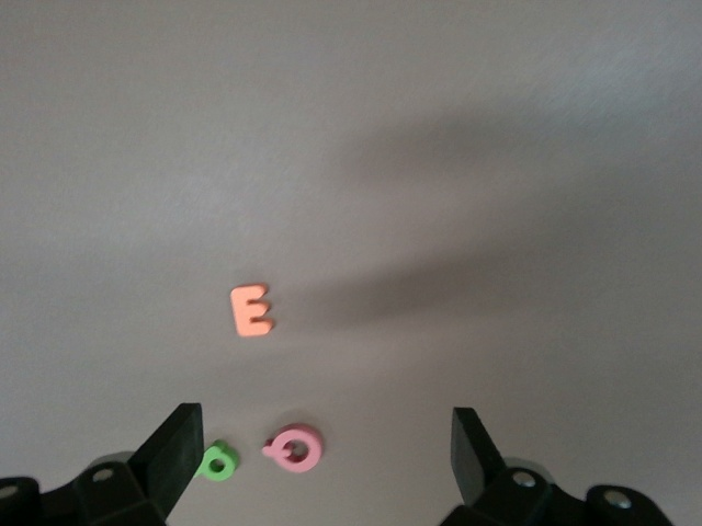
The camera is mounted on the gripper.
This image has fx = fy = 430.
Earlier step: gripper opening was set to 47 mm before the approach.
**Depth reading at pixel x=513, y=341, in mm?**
267 mm.

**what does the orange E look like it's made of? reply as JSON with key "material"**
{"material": "plastic"}

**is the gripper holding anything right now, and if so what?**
No, the jaws are open and nothing is held between them.

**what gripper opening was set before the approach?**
The gripper opening was set to 47 mm.

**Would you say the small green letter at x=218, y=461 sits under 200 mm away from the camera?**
No.

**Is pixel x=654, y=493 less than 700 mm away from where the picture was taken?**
Yes.

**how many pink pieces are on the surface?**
just one

